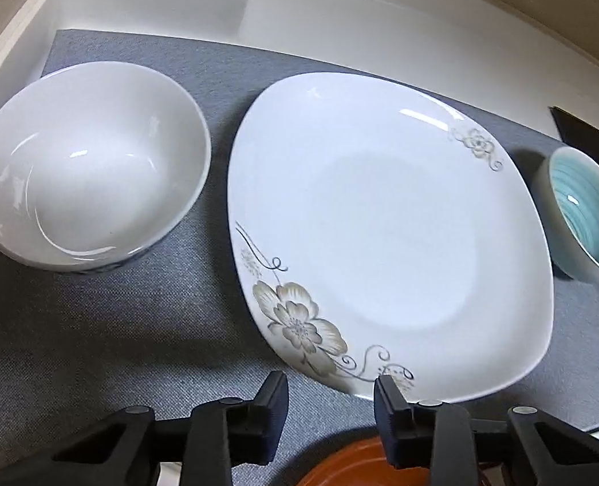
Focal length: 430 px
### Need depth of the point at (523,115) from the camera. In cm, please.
In this image, the depth of the point at (523,115) is roughly 39 cm.

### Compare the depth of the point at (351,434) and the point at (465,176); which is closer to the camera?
Comparing how far the point at (351,434) and the point at (465,176) are from the camera, the nearer is the point at (351,434).

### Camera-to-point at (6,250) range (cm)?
The camera sees the point at (6,250) at a depth of 14 cm.

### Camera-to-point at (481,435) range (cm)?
From the lens, the point at (481,435) is about 8 cm away.

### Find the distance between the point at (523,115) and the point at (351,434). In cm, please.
The estimated distance from the point at (351,434) to the point at (523,115) is 37 cm.

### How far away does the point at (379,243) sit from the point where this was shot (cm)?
Measured from the camera, the point at (379,243) is 26 cm away.

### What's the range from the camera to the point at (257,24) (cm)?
The point at (257,24) has a depth from the camera of 33 cm.

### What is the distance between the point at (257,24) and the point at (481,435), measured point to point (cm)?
A straight line from the point at (257,24) to the point at (481,435) would be 35 cm long.

